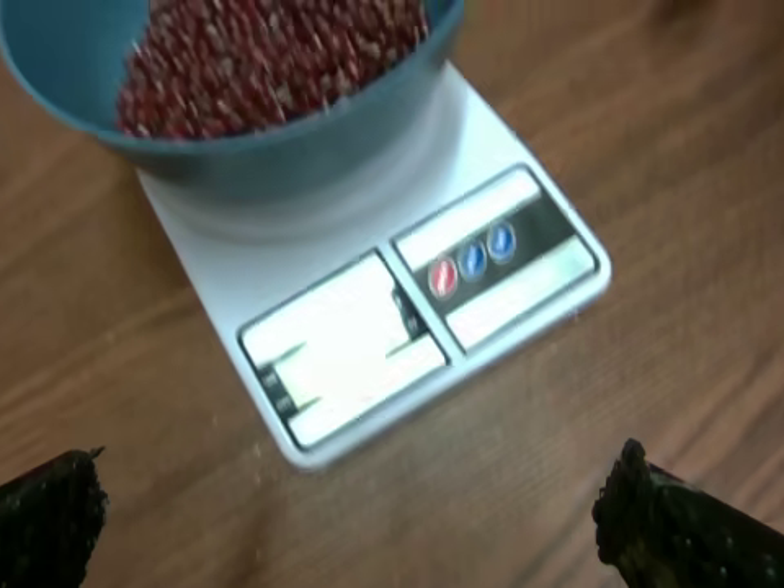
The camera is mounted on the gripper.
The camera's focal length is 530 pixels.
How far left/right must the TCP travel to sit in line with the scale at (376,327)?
right: 0.7 cm
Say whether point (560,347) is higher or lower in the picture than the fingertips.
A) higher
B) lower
A) higher
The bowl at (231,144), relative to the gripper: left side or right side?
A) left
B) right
A) left
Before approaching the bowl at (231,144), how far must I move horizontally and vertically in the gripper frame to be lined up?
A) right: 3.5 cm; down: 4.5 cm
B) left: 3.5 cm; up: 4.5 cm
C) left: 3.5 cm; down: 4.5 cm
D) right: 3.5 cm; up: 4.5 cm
B) left: 3.5 cm; up: 4.5 cm
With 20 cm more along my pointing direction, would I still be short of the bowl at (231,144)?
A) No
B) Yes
A) No
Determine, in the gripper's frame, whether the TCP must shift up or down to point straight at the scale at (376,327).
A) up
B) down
B) down
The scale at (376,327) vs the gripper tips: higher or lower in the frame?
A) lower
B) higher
B) higher
